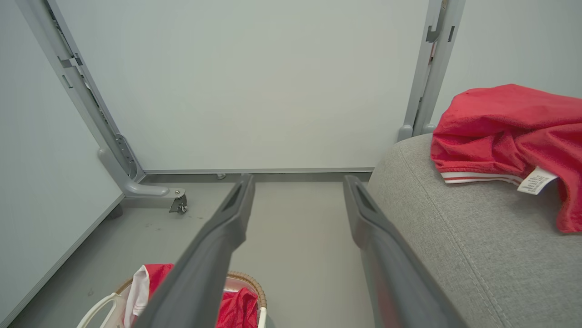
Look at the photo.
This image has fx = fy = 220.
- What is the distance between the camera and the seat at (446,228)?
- about 0.26 meters
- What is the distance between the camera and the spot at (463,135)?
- about 0.30 meters
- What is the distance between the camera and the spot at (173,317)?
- about 0.05 meters
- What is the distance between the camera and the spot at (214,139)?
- about 0.76 meters
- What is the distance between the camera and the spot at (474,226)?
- about 0.24 meters
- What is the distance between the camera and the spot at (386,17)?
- about 0.53 meters
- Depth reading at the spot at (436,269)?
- about 0.25 meters
